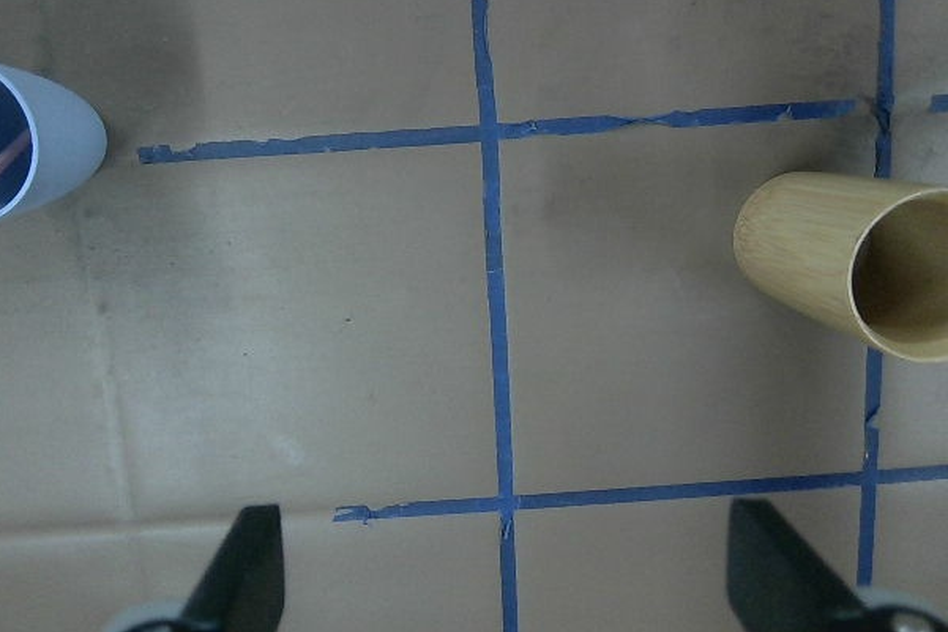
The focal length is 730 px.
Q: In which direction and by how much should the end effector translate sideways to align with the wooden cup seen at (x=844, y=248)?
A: Right by 16.9 cm
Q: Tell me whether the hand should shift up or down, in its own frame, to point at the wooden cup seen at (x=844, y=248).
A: Up
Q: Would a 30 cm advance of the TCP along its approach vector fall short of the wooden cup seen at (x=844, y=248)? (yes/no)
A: No
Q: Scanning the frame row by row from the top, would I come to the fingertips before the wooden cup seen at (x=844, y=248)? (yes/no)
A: No
